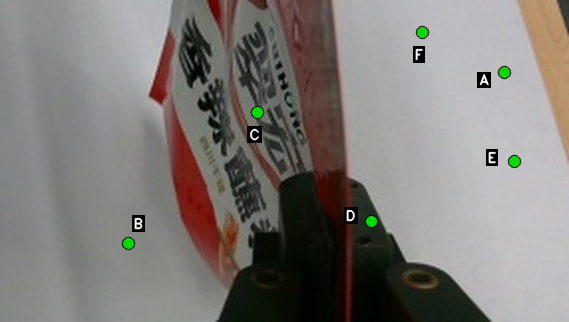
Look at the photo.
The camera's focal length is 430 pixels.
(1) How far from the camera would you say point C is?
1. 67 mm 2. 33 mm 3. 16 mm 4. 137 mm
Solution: 4
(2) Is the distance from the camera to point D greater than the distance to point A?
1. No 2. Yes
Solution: 1
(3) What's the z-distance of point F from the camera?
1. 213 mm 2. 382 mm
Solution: 2
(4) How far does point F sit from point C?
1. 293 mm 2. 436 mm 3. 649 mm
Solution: 1
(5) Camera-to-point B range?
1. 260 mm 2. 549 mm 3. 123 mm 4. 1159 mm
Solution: 1
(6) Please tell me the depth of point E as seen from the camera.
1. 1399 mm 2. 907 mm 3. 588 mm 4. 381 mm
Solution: 4
